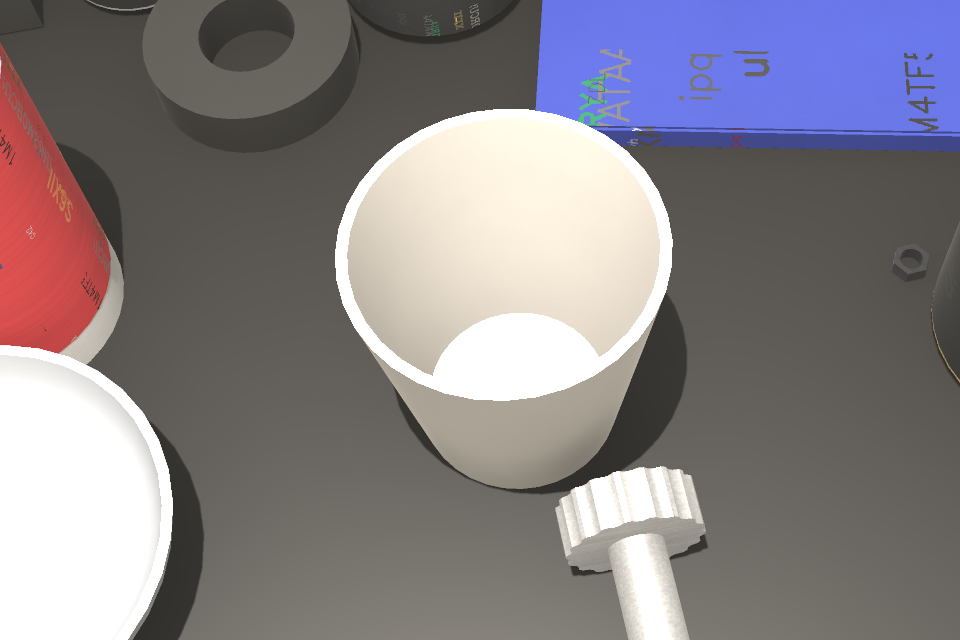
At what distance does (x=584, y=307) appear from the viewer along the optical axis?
0.449 metres

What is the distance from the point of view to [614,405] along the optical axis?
40.9 centimetres

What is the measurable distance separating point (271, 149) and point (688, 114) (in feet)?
0.446

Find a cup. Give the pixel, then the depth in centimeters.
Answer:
[507, 286], 45.5 centimeters

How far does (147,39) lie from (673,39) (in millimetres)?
173

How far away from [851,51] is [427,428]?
19.4 cm

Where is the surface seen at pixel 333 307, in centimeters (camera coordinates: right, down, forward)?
(-4.5, -0.4, 47.6)

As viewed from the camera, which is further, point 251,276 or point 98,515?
point 251,276

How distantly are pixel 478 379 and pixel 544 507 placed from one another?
0.143 ft

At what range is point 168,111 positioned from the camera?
50.7 centimetres

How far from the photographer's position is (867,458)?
44.1cm

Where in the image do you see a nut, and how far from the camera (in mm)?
[914,254], 468 mm

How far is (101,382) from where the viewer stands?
0.429 m

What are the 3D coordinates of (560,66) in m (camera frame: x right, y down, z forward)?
(0.026, -0.083, 0.501)

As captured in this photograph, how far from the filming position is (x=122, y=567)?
0.433 m

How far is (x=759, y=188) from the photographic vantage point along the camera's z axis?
0.485 metres

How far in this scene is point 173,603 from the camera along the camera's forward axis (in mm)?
435

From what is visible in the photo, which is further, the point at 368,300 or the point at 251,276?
the point at 251,276

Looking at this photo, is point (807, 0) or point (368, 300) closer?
point (368, 300)
